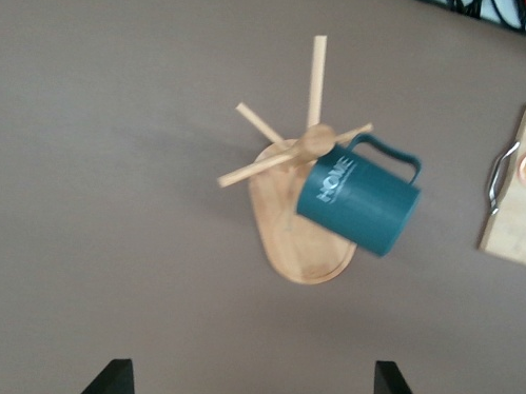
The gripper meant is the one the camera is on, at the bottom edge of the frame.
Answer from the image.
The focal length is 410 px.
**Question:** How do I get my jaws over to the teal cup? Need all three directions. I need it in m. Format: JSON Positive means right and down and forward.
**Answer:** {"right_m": 0.074, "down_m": -0.076, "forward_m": 0.210}

